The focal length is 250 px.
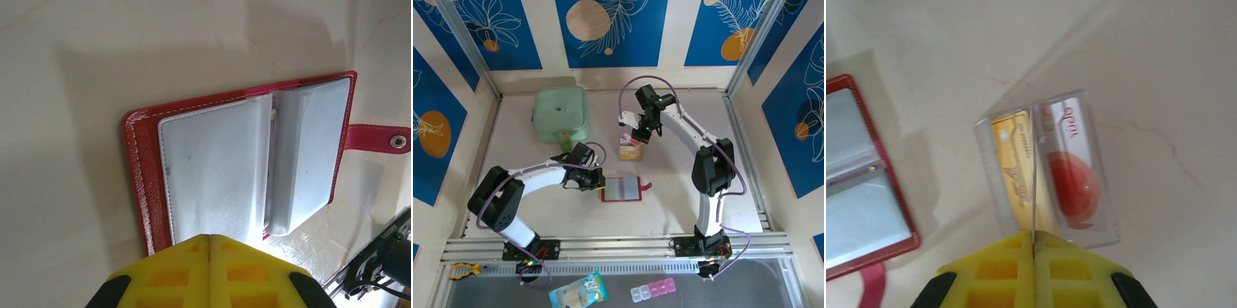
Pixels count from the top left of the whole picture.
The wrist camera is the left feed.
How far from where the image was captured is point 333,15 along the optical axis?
0.140 metres

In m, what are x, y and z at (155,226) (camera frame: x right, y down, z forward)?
(-0.021, 0.031, 0.107)

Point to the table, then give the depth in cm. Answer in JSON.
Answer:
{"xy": [77, 96], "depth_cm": 7.9}

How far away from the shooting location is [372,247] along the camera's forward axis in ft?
1.103

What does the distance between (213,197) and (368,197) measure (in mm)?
236

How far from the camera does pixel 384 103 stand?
0.220 meters

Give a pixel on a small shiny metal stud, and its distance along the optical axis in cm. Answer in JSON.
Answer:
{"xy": [399, 141], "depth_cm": 18.1}

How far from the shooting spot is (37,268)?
0.089 meters

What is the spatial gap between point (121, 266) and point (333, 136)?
145 millimetres

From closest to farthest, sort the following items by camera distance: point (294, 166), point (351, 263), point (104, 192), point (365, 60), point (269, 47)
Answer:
point (104, 192), point (269, 47), point (294, 166), point (365, 60), point (351, 263)

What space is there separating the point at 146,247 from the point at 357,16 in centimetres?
17.9

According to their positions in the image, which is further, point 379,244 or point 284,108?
point 379,244

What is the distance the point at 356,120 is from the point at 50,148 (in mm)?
207

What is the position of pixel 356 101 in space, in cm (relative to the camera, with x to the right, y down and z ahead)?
(11.4, -3.9, 18.8)

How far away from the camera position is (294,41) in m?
0.129

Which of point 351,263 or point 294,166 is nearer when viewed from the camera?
point 294,166

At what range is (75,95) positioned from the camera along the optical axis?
79 millimetres

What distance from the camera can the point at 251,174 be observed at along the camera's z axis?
12.8 cm

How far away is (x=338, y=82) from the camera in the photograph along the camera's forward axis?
0.148 metres

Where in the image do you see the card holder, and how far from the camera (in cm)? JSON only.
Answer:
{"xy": [138, 187], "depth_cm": 9.6}
